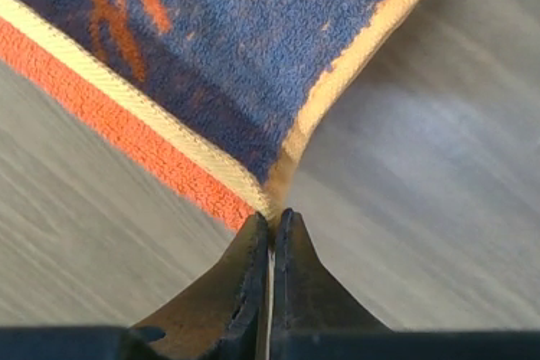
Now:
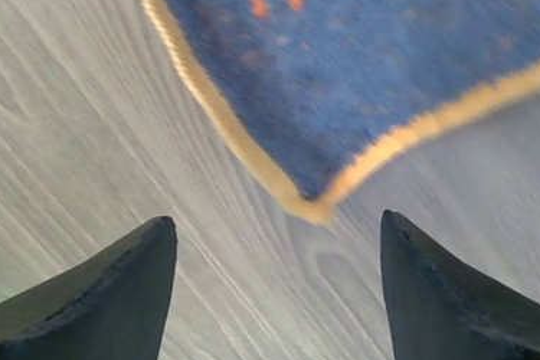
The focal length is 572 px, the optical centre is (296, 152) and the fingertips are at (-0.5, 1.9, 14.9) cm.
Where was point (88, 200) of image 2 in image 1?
[123, 292]
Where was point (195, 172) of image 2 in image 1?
[190, 244]
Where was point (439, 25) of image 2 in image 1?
[267, 44]
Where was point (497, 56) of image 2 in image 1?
[323, 43]
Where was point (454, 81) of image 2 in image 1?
[298, 83]
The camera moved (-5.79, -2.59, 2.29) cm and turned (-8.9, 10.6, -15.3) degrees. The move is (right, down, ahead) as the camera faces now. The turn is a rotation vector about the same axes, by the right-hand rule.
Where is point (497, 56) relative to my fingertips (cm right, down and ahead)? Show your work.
In image 1: (323, 43)
Lens distortion: small
Corrected for the turn = (323, 43) rotated by (8.9, -10.6, 15.3) degrees = (258, -55)
Parallax in x = 258 - 497 = -239 px
Pixels from centre = 258 - 296 = -38 px
Depth = (focal length * move right - pixels from centre * move ahead) / parallax = (572 * (-5.79) - (-38) * 2.29) / (-239) = (-3311.88 - (-87.02)) / (-239) = -3224.86 / (-239) = 13.5 cm
Right of the camera = (x - centre x) * depth / focal length = (497 - 296) * 13.5 / 572 = 4.7 cm
Down from the camera = (y - centre y) * depth / focal length = (56 - 152) * 13.5 / 572 = -2.3 cm
Offset = (right, down, depth) - fingertips = (4.7, -2.3, 13.5) - (-0.5, 1.9, 14.9) = (5.2, -4.2, -1.4) cm
Is that point where the fingertips would close? no
